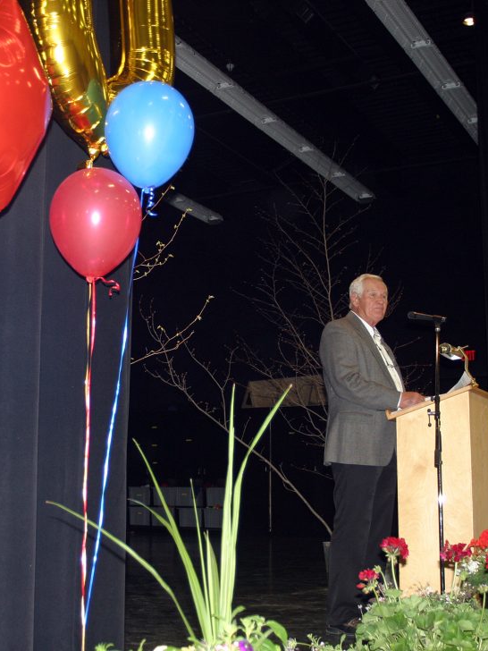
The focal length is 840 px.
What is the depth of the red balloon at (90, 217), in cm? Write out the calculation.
Edges: (93, 167), (93, 281)
Actual size parallel to the image plane ≈ 34.7 cm
Apparent size = 281 - 167 = 114 px
Distance from the camera = focal length × actual size / apparent size = 840 × 34.7 / 114 = 255.7 cm
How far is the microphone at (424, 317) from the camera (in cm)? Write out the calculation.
Edges: (407, 315), (445, 321)
Actual size parallel to the image plane ≈ 14.7 cm
Apparent size = √((445 - 407)² + (321 - 315)²) = 38 px
Distance from the camera = focal length × actual size / apparent size = 840 × 14.7 / 38 = 324.9 cm
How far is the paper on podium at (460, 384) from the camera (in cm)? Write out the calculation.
Edges: (445, 393), (477, 384)
Actual size parallel to the image plane ≈ 12.4 cm
Apparent size = √((477 - 445)² + (393 - 384)²) = 33 px
Distance from the camera = focal length × actual size / apparent size = 840 × 12.4 / 33 = 315.6 cm
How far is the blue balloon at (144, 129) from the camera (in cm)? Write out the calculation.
Edges: (151, 80), (151, 189)
Actual size parallel to the image plane ≈ 32.9 cm
Apparent size = 189 - 80 = 109 px
Distance from the camera = focal length × actual size / apparent size = 840 × 32.9 / 109 = 253.5 cm
